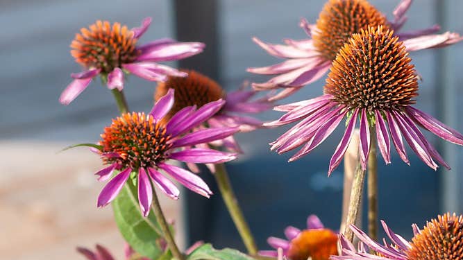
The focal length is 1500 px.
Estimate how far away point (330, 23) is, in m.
0.79
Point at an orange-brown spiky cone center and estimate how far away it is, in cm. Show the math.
Pixel: (373, 73)
Opposite edges: (329, 71), (416, 75)
Apparent size = sqrt((416 - 329)^2 + (75 - 71)^2) = 87 px
Physical size ≈ 3.9 cm
Distance = focal length * physical size / apparent size = 1500 * 3.9 / 87 = 67.2 cm
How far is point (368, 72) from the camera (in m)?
0.67
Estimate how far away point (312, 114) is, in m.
0.68
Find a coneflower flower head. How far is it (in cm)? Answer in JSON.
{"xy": [366, 105], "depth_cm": 67.1}
